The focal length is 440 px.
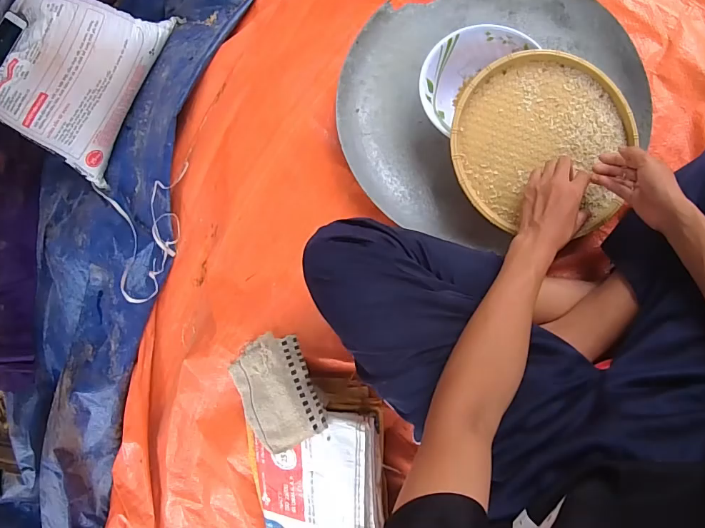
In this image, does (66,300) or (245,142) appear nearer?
(245,142)

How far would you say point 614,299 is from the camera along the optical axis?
47.4 cm

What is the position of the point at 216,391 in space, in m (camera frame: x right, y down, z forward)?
(-0.267, 0.238, 0.792)

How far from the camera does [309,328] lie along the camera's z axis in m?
0.71

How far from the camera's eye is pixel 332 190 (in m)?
0.72

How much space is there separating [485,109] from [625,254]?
27.6 centimetres

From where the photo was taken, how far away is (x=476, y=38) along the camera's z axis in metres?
0.59

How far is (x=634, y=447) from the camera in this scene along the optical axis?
303 millimetres

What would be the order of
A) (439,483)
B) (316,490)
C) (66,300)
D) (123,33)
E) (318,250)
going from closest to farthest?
(439,483)
(318,250)
(316,490)
(123,33)
(66,300)

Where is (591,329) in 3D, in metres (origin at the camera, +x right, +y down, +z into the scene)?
(0.289, 0.081, 0.476)

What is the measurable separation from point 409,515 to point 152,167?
2.863ft

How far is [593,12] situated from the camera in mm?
544

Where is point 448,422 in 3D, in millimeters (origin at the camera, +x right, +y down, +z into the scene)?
(79, 135, 352)

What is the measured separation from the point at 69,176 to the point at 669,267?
4.003 feet

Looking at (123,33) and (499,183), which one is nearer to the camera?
(499,183)

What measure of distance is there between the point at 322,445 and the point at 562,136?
1.899 feet

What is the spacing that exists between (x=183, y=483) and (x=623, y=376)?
860mm

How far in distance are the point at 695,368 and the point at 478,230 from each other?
0.38m

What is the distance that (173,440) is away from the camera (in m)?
0.81

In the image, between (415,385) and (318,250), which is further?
(318,250)

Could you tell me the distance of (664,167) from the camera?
1.302 feet

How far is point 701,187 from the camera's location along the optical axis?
39.8cm

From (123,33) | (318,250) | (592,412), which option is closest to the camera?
(592,412)
